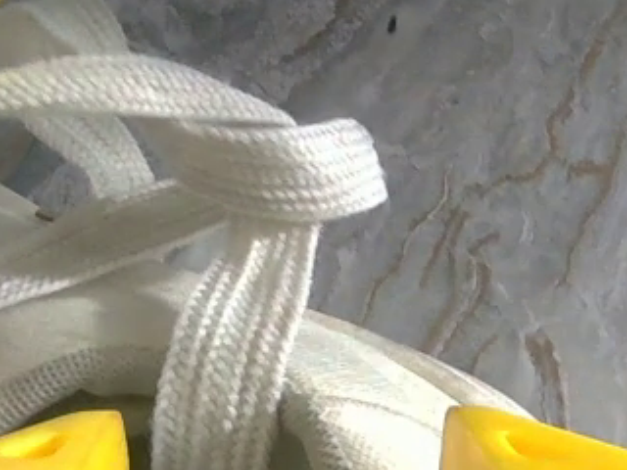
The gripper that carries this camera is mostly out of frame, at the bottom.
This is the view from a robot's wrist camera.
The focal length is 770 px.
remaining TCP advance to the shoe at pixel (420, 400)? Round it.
About 2 centimeters, forward only.
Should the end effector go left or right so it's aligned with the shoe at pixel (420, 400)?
Right, I think.
